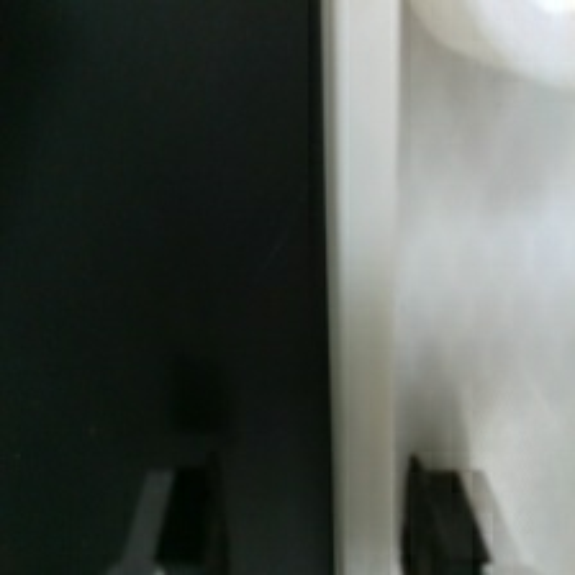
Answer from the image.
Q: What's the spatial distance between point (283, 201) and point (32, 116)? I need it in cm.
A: approximately 4.8 cm
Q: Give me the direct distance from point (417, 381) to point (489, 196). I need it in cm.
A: approximately 2.5 cm
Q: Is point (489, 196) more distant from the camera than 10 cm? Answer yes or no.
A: no
